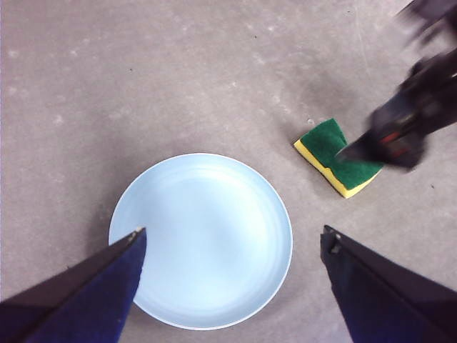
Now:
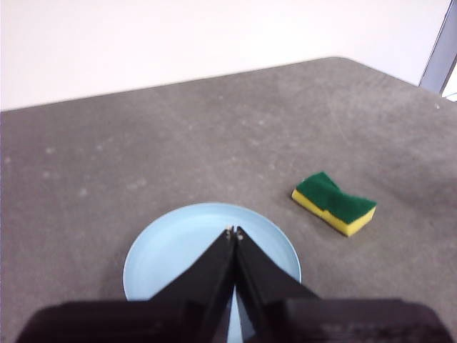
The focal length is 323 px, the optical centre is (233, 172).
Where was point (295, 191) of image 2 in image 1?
[299, 141]
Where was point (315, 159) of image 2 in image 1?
[327, 91]
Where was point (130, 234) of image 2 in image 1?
[115, 180]
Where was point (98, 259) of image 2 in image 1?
[81, 210]
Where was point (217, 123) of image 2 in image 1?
[217, 25]
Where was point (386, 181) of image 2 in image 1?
hidden
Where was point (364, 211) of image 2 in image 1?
[368, 176]
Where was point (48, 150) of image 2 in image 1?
[11, 53]
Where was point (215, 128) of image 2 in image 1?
[214, 33]
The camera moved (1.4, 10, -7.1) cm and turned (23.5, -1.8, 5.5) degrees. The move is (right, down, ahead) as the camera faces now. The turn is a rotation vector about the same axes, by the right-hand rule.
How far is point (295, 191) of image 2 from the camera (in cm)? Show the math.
Match in image 1: (299, 141)
Lens distortion: small
Corrected for the turn = (299, 141) rotated by (-23.5, 1.8, -5.5) degrees = (316, 270)
Parallax in y = 270 − 191 = 79 px
Pixels from centre = 270 − 172 = 98 px
Depth = (focal length × move down − pixels from centre × move ahead) ÷ parallax = (323 × 10 − 98 × (-7.1)) ÷ 79 = (3230 − (-695.8)) ÷ 79 = 3925.8 ÷ 79 = 49.7 cm
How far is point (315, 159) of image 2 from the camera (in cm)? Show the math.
Match in image 1: (327, 91)
Lens distortion: small
Corrected for the turn = (327, 91) rotated by (-23.5, 1.8, -5.5) degrees = (334, 216)
Parallax in y = 216 − 159 = 57 px
Pixels from centre = 216 − 172 = 44 px
Depth = (focal length × move down − pixels from centre × move ahead) ÷ parallax = (323 × 10 − 44 × (-7.1)) ÷ 57 = (3230 − (-312.4)) ÷ 57 = 3542.4 ÷ 57 = 62.1 cm
